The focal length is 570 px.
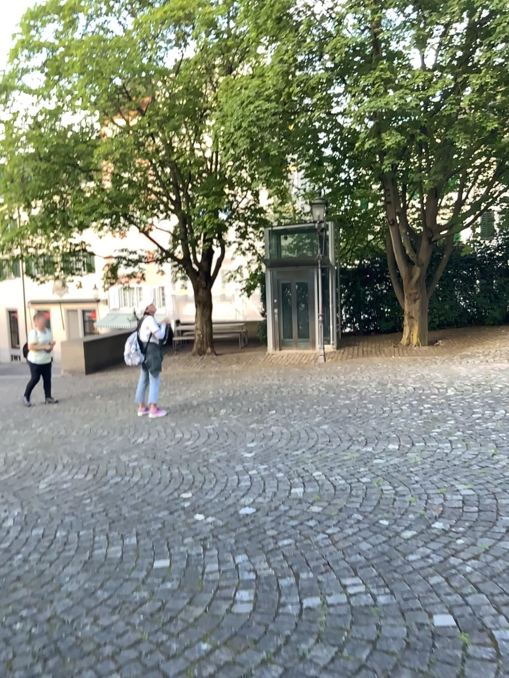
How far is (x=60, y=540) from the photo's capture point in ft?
11.4

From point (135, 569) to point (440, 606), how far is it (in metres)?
1.52

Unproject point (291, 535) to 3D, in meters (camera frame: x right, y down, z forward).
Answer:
(0.21, 1.14, 3.17)

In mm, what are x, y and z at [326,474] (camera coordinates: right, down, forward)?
(537, 1054, 4195)

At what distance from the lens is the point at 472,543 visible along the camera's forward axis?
2840 mm

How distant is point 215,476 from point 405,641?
247cm

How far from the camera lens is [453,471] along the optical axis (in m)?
3.94

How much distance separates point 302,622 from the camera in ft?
7.60

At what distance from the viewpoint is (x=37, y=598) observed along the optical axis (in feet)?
9.05

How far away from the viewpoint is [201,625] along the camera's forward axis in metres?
2.37

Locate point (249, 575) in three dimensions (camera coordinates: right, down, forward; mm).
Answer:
(-20, 1184, 2762)

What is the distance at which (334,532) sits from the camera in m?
3.14

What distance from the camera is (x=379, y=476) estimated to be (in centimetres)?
399

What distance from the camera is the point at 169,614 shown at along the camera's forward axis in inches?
97.8
